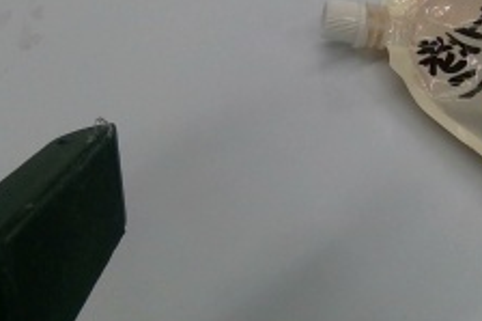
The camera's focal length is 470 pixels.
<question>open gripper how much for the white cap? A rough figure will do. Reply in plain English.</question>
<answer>It's about 18 mm across.</answer>
